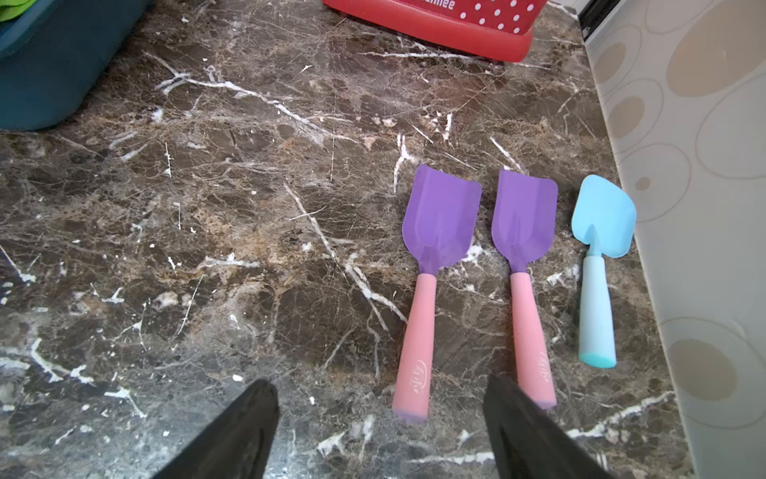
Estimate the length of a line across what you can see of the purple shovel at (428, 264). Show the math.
Actual size ~ 19.7 cm
Endpoints: (393, 408), (451, 175)
Size in the image = sqrt((451 - 393)**2 + (408 - 175)**2) = 240 px
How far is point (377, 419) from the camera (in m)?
0.207
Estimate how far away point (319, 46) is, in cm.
31.7
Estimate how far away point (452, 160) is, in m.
0.302
